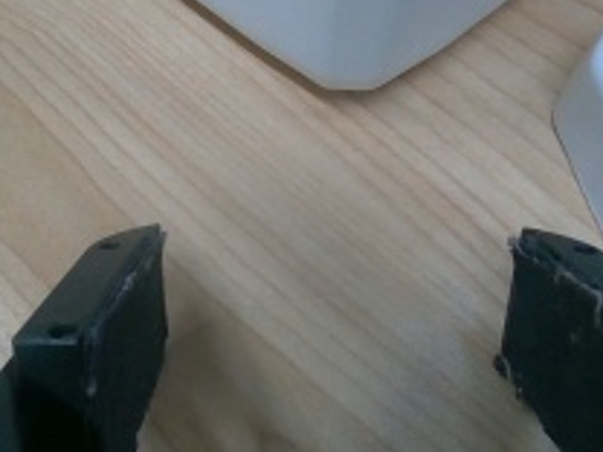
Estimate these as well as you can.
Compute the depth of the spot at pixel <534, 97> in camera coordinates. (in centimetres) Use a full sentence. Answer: Looking through the camera, the spot at pixel <534, 97> is about 14.0 centimetres away.
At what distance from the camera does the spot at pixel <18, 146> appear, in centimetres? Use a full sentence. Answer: Relative to the camera, the spot at pixel <18, 146> sits at a depth of 12.8 centimetres.
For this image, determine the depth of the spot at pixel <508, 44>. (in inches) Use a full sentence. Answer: Along the camera's viewing axis, the spot at pixel <508, 44> is 5.8 inches out.
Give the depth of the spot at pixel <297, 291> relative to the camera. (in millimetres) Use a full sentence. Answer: The spot at pixel <297, 291> sits 113 millimetres from the camera.
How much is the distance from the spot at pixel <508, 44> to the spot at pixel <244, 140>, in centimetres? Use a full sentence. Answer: As the crow flies, the spot at pixel <508, 44> to the spot at pixel <244, 140> is 6.6 centimetres.
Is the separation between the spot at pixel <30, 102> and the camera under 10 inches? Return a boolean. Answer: true
